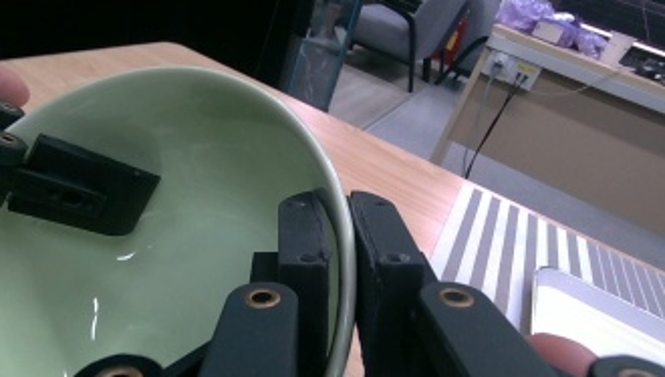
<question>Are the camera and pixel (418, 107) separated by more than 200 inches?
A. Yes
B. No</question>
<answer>B</answer>
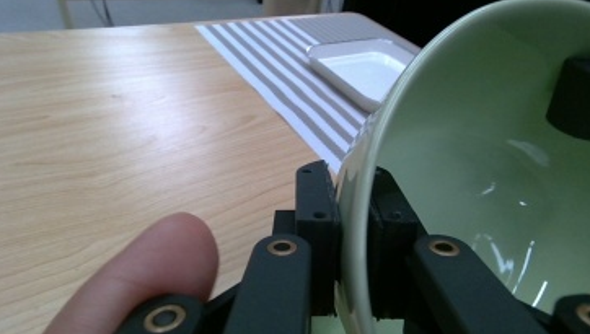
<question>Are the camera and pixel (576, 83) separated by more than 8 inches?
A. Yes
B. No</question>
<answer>B</answer>
